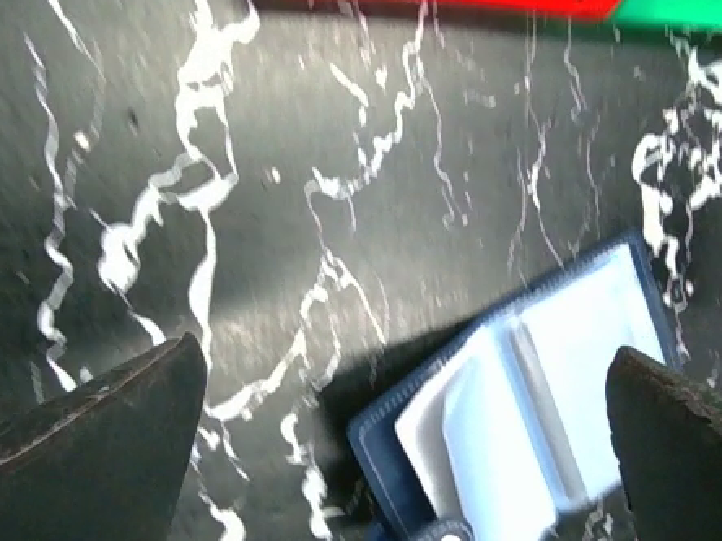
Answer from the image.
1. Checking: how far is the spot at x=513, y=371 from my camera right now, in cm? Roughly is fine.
28 centimetres
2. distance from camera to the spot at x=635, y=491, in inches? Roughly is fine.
5 inches
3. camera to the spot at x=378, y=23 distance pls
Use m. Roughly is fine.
0.25 metres
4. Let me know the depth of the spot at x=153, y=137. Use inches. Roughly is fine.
9 inches
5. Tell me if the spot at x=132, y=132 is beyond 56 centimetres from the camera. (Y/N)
N
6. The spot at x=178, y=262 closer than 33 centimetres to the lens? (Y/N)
Y
